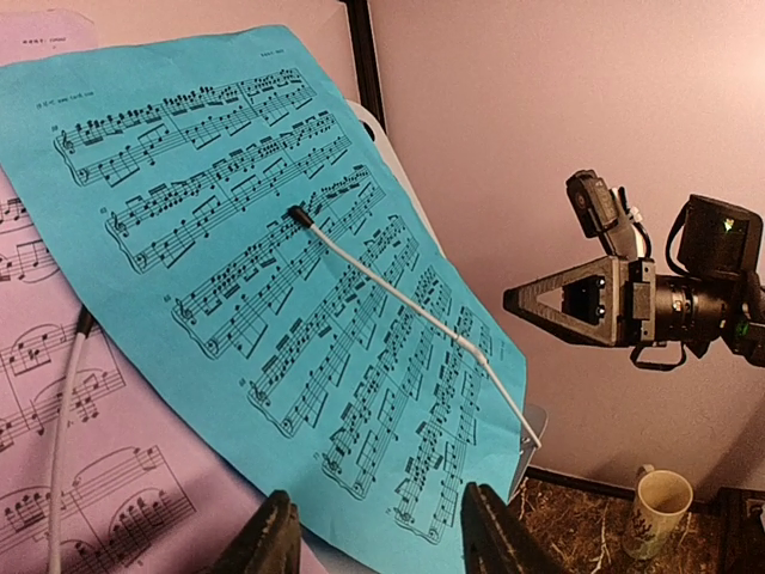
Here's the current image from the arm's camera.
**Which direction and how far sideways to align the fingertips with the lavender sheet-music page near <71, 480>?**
left by 8.7 centimeters

